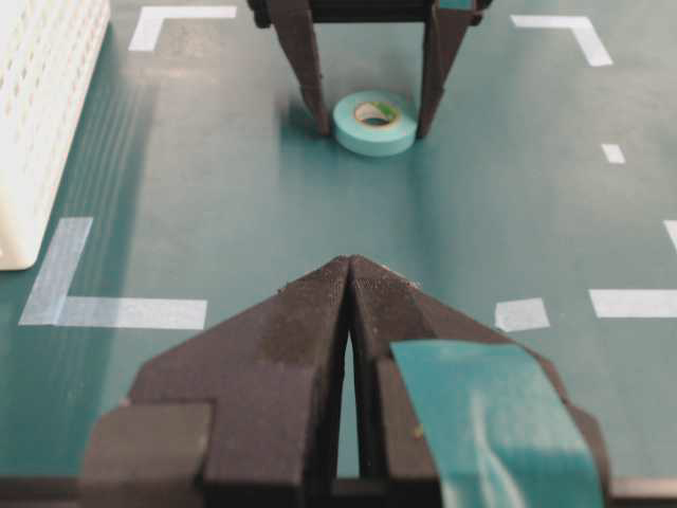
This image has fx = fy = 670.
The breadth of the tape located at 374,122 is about 5.0 centimetres.
